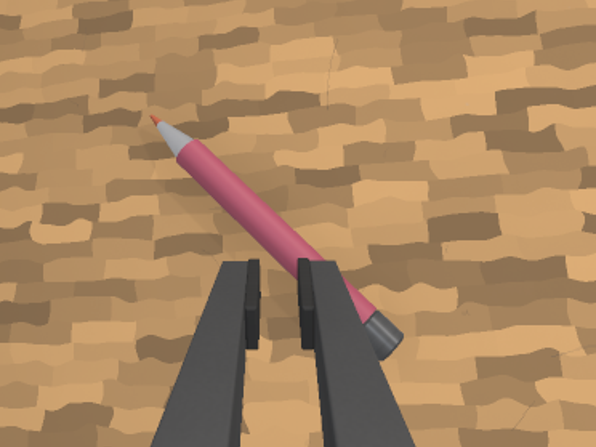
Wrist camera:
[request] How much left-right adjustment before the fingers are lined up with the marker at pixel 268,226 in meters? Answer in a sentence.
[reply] My estimate is 0.003 metres left.
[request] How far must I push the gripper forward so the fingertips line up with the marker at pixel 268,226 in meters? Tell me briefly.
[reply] Approximately 0.100 metres.
